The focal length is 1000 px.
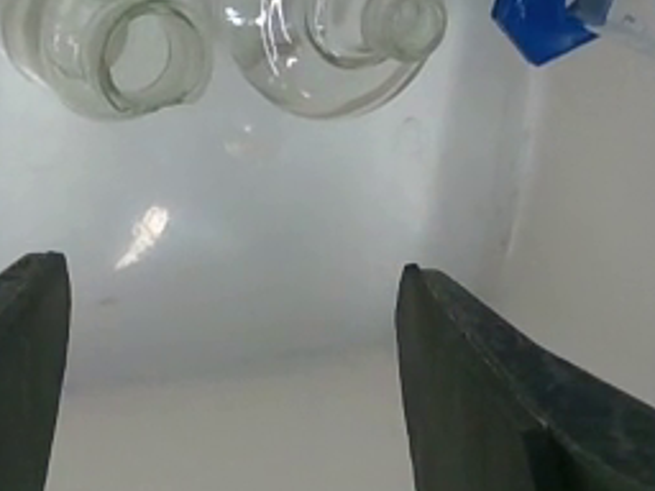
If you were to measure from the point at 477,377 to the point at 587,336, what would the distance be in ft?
1.097

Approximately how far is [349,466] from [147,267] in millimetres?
102

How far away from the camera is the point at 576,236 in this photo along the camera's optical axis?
0.429 metres

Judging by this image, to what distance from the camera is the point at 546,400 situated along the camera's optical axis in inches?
3.72

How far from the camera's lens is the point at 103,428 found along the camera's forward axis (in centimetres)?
36.3

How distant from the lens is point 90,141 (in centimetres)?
34.4

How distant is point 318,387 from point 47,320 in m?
0.285

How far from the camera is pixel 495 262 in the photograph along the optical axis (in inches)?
17.91

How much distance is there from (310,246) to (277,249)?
0.015 metres

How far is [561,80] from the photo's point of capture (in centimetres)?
43.2

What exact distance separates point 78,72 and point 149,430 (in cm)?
15.2

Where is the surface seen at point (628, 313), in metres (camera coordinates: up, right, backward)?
(-0.026, 0.117, -0.406)

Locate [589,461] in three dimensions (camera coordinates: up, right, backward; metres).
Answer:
(-0.016, 0.019, -0.078)

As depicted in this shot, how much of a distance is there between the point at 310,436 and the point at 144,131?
12.7 centimetres

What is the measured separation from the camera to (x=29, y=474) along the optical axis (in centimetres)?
12.5

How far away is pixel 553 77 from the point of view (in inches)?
17.16

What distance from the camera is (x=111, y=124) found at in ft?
1.135

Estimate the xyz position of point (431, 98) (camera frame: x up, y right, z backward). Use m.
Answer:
(0.060, 0.042, -0.411)
